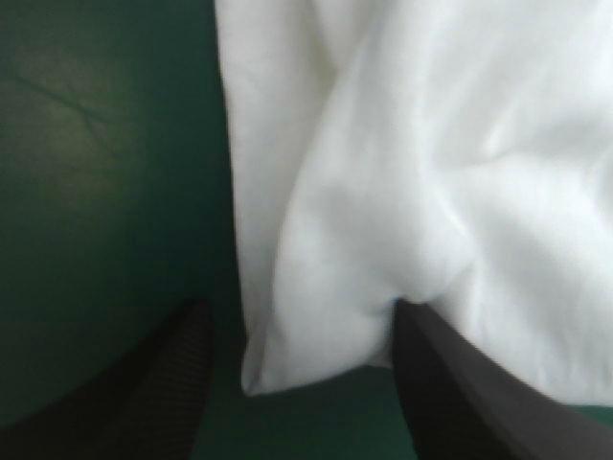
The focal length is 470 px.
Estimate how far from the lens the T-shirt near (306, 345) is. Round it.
Around 0.11 metres.

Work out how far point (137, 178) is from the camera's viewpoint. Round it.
Around 0.10 metres.

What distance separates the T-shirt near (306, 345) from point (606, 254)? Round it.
Around 0.07 metres.

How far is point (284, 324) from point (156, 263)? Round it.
Around 0.03 metres.

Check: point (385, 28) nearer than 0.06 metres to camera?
No.

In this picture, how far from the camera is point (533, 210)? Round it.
Around 0.11 metres.

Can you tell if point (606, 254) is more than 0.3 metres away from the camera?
No.

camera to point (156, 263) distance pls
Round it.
Around 0.11 metres.

